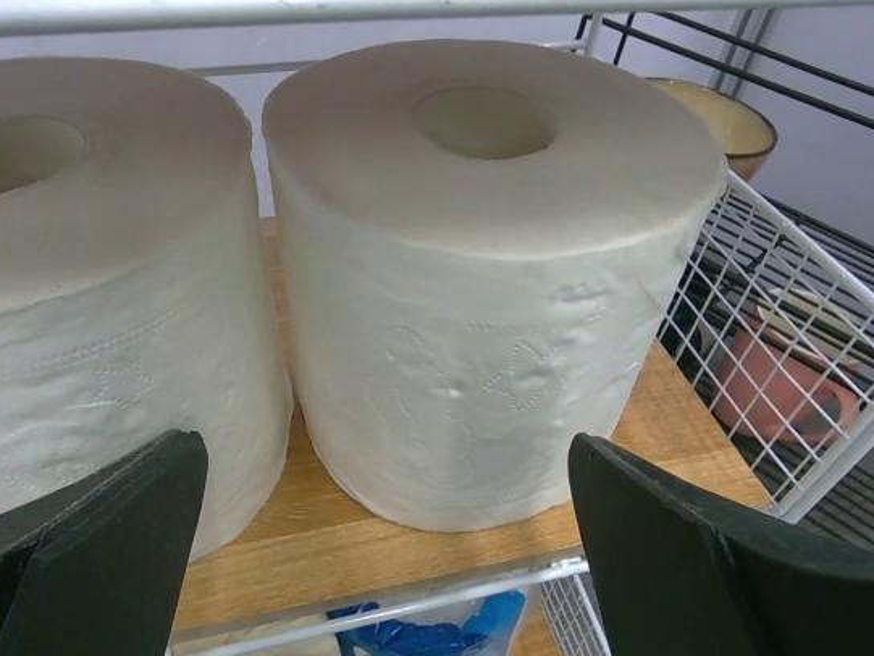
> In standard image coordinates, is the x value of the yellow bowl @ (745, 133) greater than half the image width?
yes
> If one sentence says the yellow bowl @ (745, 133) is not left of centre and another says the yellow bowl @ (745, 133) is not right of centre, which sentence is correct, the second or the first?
the first
